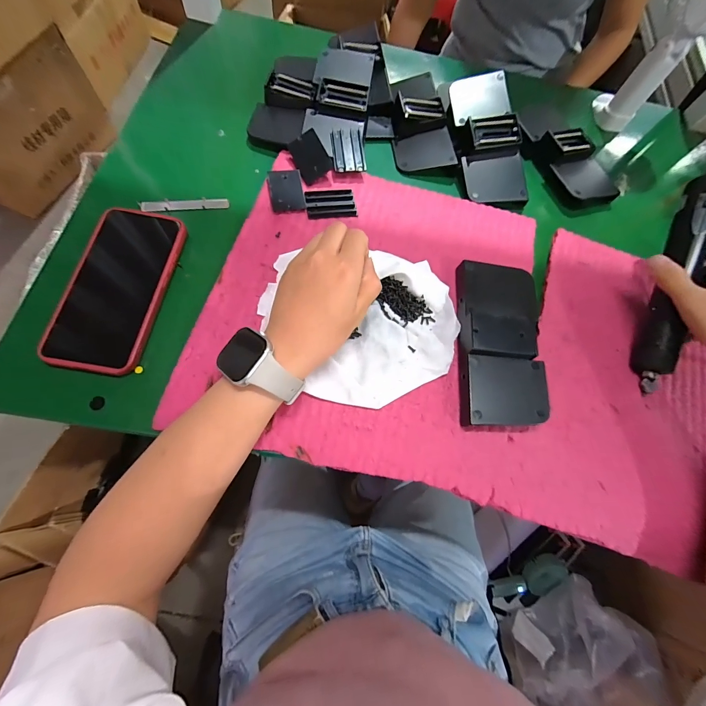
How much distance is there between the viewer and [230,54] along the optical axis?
45.2 cm

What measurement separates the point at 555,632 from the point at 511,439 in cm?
65.1

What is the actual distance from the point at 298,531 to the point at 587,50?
1.045 meters

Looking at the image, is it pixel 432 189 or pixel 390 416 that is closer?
pixel 390 416

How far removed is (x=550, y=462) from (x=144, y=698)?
0.327 m

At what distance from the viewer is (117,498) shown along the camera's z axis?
243 millimetres

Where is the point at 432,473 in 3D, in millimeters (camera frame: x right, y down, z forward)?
(68, 103, 285)

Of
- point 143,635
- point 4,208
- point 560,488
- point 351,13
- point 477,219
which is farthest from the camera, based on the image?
point 4,208

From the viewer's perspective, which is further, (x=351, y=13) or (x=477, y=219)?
(x=351, y=13)

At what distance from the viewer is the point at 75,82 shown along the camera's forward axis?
3.757 feet

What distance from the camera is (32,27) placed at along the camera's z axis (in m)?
0.907

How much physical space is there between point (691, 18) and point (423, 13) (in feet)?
1.724

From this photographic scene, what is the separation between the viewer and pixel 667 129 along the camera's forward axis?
0.521 m

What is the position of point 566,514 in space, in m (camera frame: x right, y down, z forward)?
(0.183, 0.139, 0.285)

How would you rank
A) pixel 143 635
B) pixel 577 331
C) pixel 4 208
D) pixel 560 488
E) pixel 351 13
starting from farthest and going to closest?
pixel 4 208
pixel 351 13
pixel 577 331
pixel 560 488
pixel 143 635

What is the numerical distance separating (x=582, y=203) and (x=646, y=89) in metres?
0.176

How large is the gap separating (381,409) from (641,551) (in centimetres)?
25.7

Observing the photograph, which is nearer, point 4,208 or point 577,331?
point 577,331

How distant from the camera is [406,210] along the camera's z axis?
38.0cm

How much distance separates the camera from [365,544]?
45.0 cm

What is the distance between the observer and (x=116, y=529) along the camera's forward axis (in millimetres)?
237

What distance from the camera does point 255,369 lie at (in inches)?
9.29

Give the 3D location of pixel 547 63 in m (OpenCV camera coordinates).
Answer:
(0.403, -0.600, 0.689)
